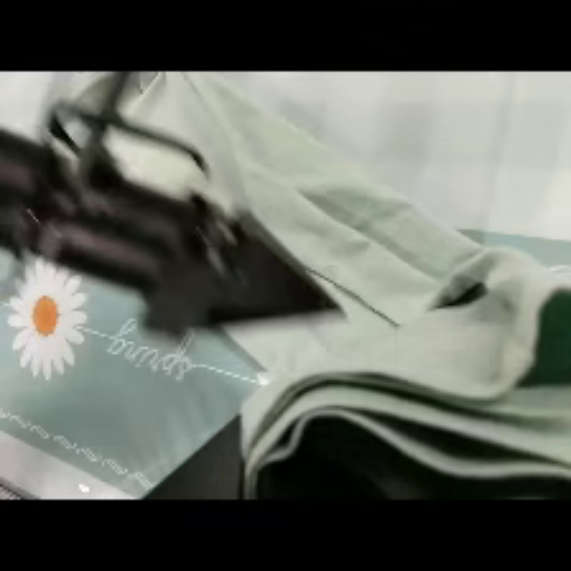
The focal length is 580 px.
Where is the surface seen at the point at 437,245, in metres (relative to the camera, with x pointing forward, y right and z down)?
(0.376, 0.122, -0.046)

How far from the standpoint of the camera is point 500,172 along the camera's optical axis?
0.362 metres

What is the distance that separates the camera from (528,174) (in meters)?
0.353

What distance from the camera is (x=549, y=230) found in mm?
346

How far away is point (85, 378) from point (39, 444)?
9.7 cm

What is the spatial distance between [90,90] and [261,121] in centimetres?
20.9

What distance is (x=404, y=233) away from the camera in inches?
15.25

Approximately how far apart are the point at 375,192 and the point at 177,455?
0.270 m

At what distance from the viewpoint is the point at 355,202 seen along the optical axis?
403mm

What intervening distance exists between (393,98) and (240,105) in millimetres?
121

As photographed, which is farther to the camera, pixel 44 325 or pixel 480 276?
pixel 44 325

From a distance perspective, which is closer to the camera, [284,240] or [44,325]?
[284,240]

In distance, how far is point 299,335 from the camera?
1.414 feet

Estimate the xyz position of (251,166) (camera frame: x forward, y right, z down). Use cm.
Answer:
(43.9, 0.2, -11.3)

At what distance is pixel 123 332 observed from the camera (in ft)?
1.751

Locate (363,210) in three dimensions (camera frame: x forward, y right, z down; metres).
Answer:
(0.401, 0.079, -0.073)

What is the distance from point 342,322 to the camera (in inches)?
16.03

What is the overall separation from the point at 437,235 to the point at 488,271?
0.136ft

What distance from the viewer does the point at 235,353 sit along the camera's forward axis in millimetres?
465

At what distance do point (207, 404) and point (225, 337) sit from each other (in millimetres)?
58

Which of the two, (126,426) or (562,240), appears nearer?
(562,240)
